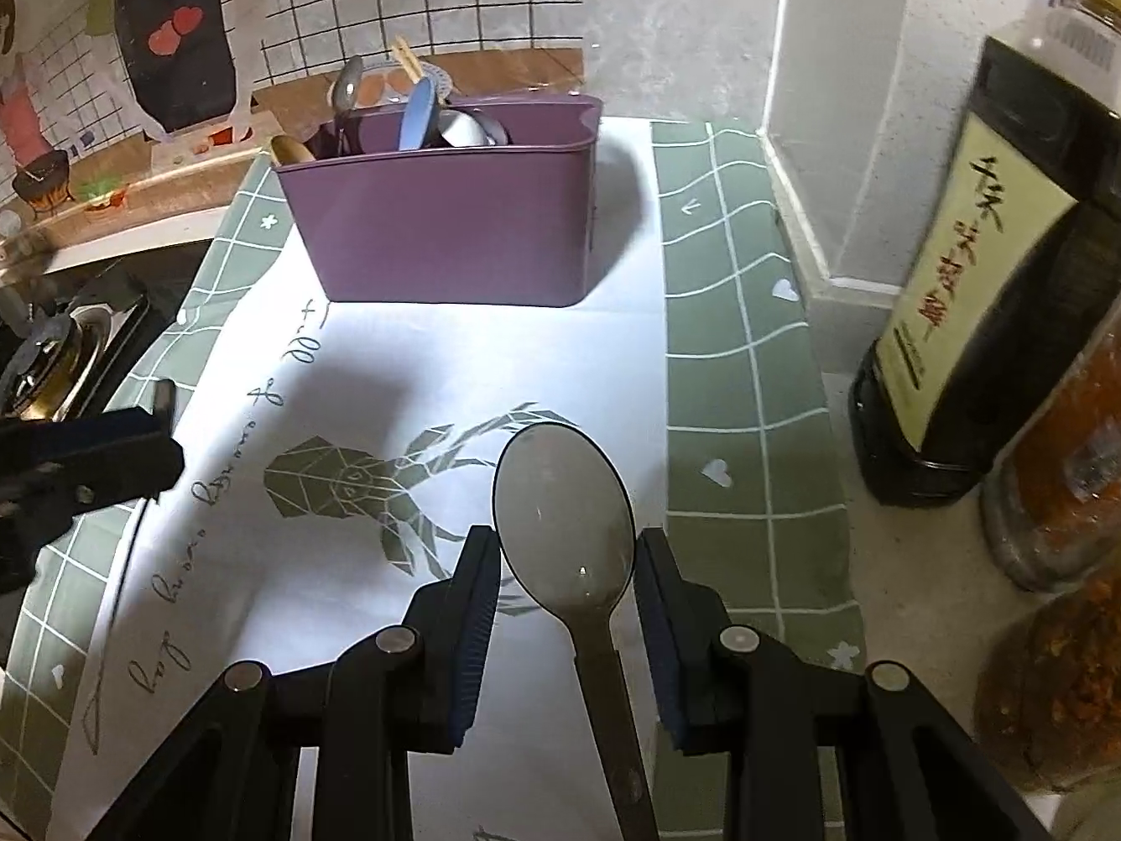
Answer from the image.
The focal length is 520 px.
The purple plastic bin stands 103 millimeters high.
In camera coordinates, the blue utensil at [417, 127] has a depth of 253 millimeters.
